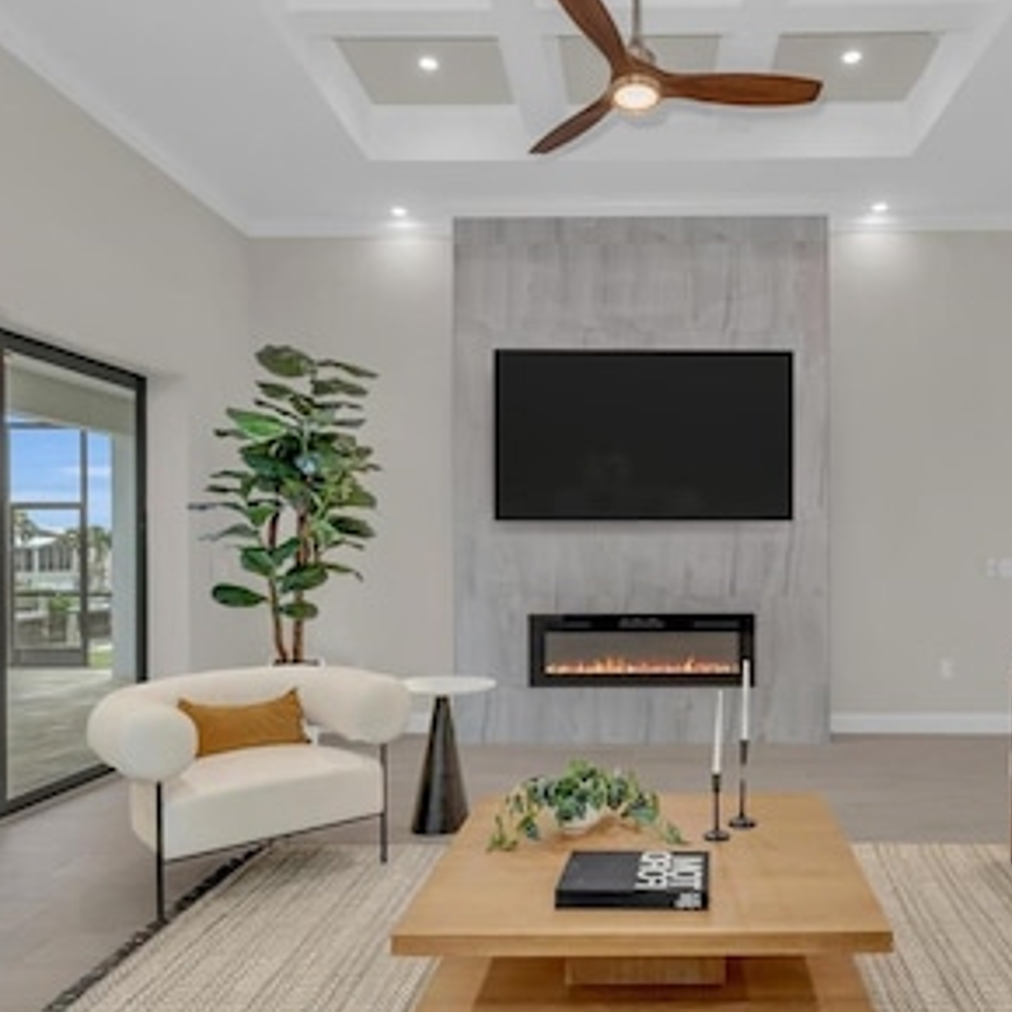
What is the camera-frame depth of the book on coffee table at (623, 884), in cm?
236.1
